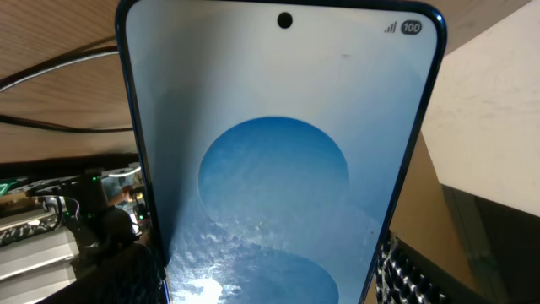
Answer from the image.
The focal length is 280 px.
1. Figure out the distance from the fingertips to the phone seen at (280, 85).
About 5.7 cm.
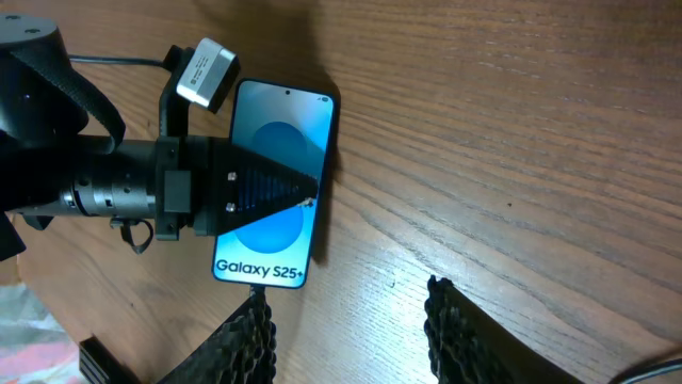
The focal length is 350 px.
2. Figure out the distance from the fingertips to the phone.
About 19.1 cm.
